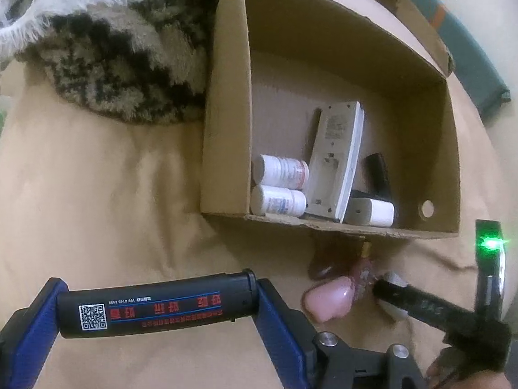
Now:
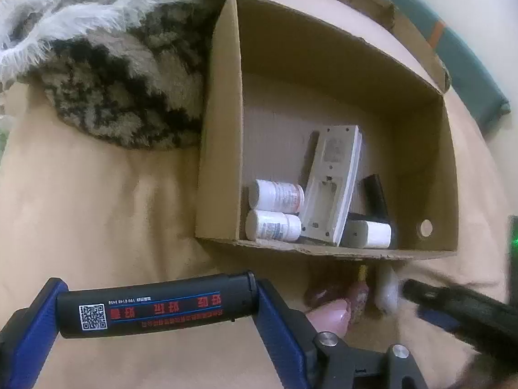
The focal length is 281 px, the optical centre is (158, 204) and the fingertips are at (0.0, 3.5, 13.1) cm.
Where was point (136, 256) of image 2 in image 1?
[141, 233]
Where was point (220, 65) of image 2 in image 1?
[226, 40]
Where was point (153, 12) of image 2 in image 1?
out of view
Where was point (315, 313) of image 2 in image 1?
[319, 289]
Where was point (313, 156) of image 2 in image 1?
[315, 132]
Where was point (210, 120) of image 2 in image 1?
[216, 96]
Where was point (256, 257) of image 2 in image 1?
[264, 231]
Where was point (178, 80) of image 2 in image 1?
[181, 54]
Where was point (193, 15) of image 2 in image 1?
out of view
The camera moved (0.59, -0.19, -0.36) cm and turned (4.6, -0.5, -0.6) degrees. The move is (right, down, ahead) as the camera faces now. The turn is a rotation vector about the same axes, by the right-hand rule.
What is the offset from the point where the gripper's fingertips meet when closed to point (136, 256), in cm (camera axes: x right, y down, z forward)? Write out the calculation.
In image 1: (141, 233)
Lens distortion: small
Corrected for the turn = (141, 233) rotated by (-4.6, 0.5, 0.6) degrees = (143, 256)
Disparity in x = 143 − 136 = 7 px, too small to triangulate
Depth by eye ≈ 22.2 cm
Right of the camera = (x − centre x) × depth ÷ focal length = (136 − 158) × 22.2 ÷ 281 = -1.7 cm
Down from the camera = (y − centre y) × depth ÷ focal length = (256 − 204) × 22.2 ÷ 281 = 4.1 cm
Offset = (right, down, depth) − fingertips = (-1.7, 4.1, 22.2) − (0.0, 3.5, 13.1) = (-1.7, 0.6, 9.1) cm
Between the fingers? no
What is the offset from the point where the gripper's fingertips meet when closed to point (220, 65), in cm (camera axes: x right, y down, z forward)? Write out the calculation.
In image 1: (226, 40)
Lens distortion: too large to triangulate
Depth by eye ≈ 19.3 cm
Right of the camera ≈ 4.8 cm
Down from the camera ≈ -10.7 cm
Offset = (right, down, depth) − fingertips = (4.8, -10.7, 19.3) − (0.0, 3.5, 13.1) = (4.8, -14.2, 6.2) cm
Between the fingers? no
